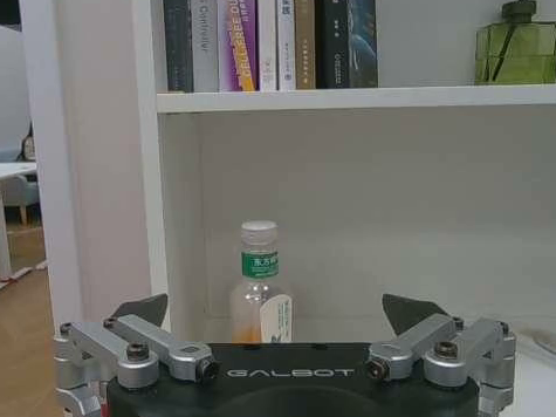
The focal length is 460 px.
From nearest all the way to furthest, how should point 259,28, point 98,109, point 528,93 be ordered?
point 528,93 < point 259,28 < point 98,109

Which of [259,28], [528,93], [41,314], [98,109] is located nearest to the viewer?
[528,93]

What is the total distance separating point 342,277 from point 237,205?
0.20m

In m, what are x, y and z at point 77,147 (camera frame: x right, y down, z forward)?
(-0.310, -0.095, 0.694)

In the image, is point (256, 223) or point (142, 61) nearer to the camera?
point (142, 61)

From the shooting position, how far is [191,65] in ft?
1.68

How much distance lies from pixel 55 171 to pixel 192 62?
327mm

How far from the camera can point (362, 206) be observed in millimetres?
710

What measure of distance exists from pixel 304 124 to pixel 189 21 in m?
0.24

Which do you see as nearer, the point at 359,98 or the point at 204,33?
the point at 359,98

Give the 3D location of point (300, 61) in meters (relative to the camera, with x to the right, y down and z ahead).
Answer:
(0.023, -0.153, 0.477)

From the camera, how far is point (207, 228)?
0.72 metres

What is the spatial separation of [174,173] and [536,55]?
0.50 meters

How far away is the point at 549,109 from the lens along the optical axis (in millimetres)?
659

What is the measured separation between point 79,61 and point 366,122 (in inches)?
17.28

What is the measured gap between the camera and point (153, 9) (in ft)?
1.44

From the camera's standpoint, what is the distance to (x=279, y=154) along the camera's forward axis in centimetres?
69.4

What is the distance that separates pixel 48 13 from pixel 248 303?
1.694 feet

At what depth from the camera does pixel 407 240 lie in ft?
2.36

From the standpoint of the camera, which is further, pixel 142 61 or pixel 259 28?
pixel 259 28

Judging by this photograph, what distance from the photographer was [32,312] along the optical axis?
2533 millimetres

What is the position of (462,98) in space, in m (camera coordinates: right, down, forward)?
(0.169, -0.100, 0.428)

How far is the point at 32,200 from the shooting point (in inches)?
175.37
